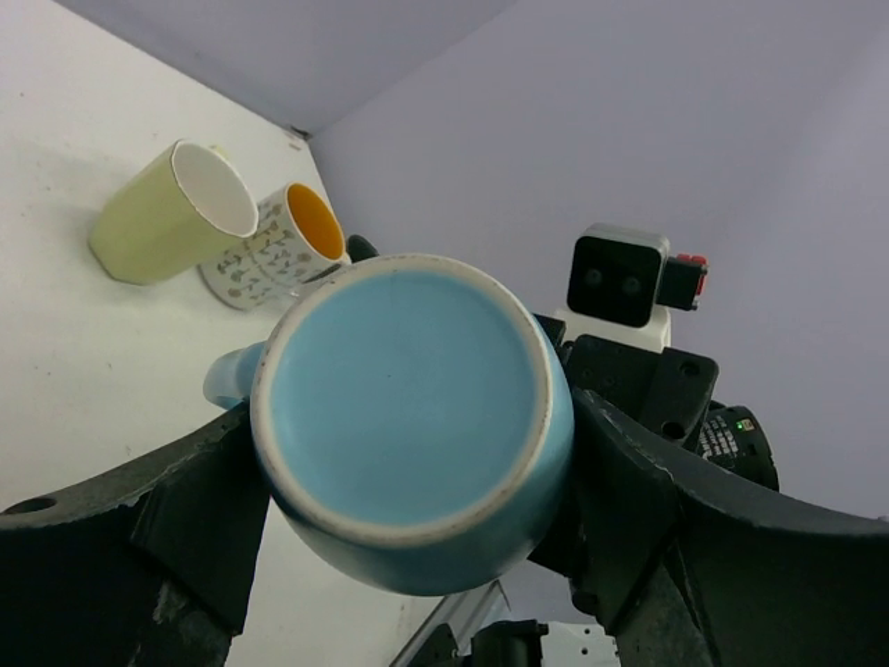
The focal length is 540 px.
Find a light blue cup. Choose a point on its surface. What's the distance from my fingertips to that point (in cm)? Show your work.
Where the fingertips would meet: pixel (423, 427), depth ≈ 14.8 cm
Light blue cup: pixel (411, 416), depth ≈ 10.7 cm
Ahead = object depth − fingertip depth = 10.7 − 14.8 = -4.1 cm
Right of the fingertips ≈ 0.0 cm
Down from the fingertips ≈ -0.9 cm
Distance = √(ahead² + right² + down²) = √((-4.1)² + 0.0² + (-0.9)²) = 4.2 cm
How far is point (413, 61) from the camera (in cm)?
84.4
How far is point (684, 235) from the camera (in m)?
0.727
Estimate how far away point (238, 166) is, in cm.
66.1
